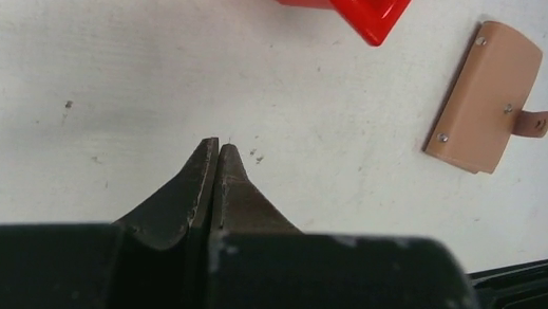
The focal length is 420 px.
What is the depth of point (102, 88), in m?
0.205
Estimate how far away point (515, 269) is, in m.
0.414
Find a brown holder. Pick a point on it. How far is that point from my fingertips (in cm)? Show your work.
Where the fingertips would meet: at (219, 152), depth ≈ 14.9 cm
Brown holder: at (483, 114), depth ≈ 30.7 cm
Ahead = object depth - fingertip depth = 30.7 - 14.9 = 15.8 cm
Right of the fingertips ≈ 19.1 cm
Down from the fingertips ≈ -0.9 cm
Straight-line distance = √(ahead² + right² + down²) = √(15.8² + 19.1² + (-0.9)²) = 24.8 cm
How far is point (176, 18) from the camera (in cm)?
21.1
